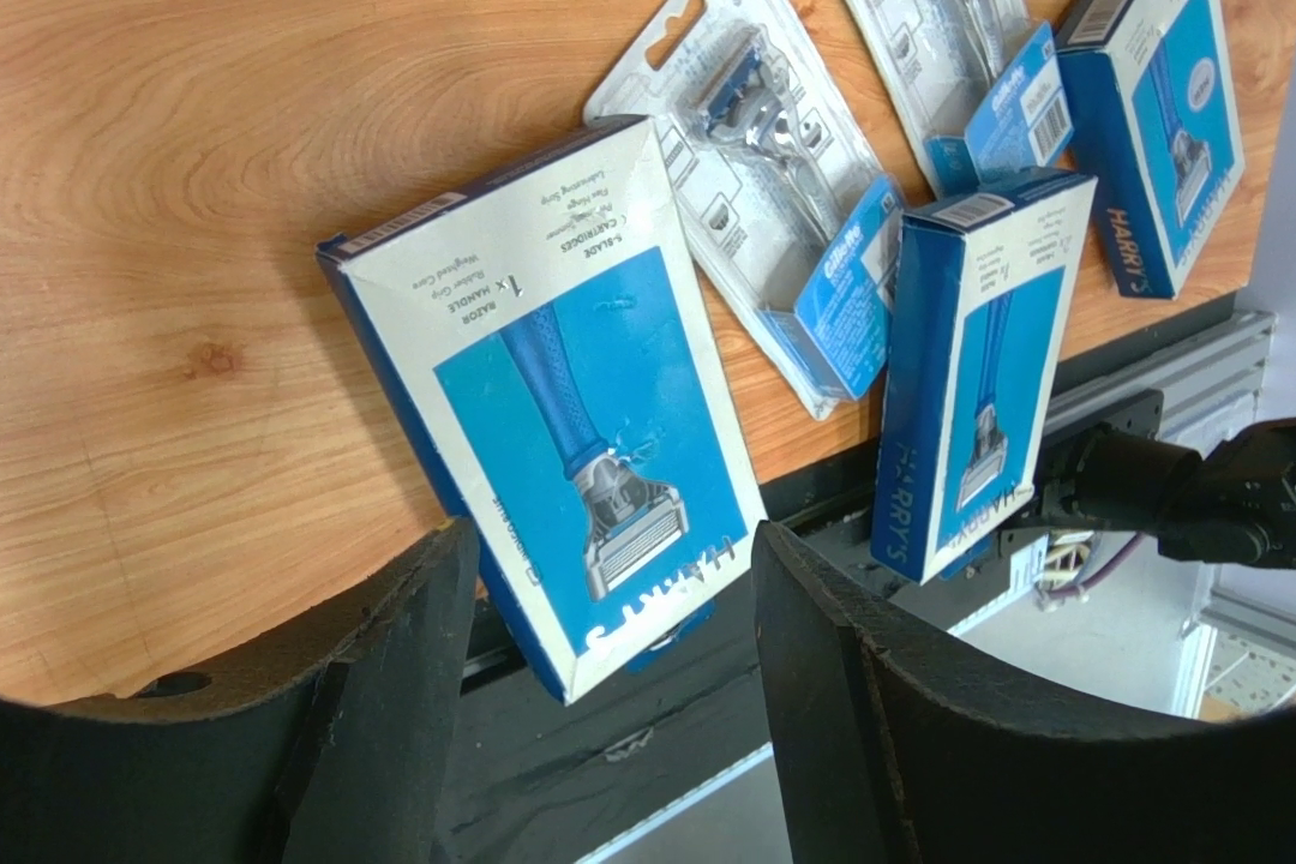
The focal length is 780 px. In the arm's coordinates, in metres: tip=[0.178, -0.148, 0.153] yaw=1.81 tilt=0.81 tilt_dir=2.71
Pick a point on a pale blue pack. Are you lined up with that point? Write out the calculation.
Pale blue pack: at (1139, 46)
Spot straight below the gripper: (420, 418)
Gap right in the picture ≈ 0.382 m
Gap up in the picture ≈ 0.149 m
Picture right, in the arm's axes = (cos(yaw), sin(yaw)) = (cos(1.81), sin(1.81)) = (-0.237, 0.972)
Picture up, in the arm's axes = (-sin(yaw), cos(yaw)) = (-0.972, -0.237)
Move = gap right × picture right + gap up × picture up = 0.382 × (-0.237, 0.972) + 0.149 × (-0.972, -0.237) = (-0.235, 0.336) m
Target = tip + move = (0.178, -0.148) + (-0.235, 0.336) = (-0.057, 0.188) m
Distance to move = √((-0.235)² + 0.336²) = 0.410 m
Lined up (within 0.02 m)? 0.410 ≥ 0.02, so no
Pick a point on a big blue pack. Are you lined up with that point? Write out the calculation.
Big blue pack: at (989, 241)
Spot straight below the gripper: (420, 418)
Gap right in the picture ≈ 0.241 m
Gap up in the picture ≈ 0.052 m
Picture right, in the arm's axes = (cos(yaw), sin(yaw)) = (cos(1.81), sin(1.81)) = (-0.237, 0.972)
Picture up, in the arm's axes = (-sin(yaw), cos(yaw)) = (-0.972, -0.237)
Move = gap right × picture right + gap up × picture up = 0.241 × (-0.237, 0.972) + 0.052 × (-0.972, -0.237) = (-0.108, 0.222) m
Target = tip + move = (0.178, -0.148) + (-0.108, 0.222) = (0.070, 0.074) m
Distance to move = √((-0.108)² + 0.222²) = 0.247 m
Lined up (within 0.02 m)? 0.247 ≥ 0.02, so no
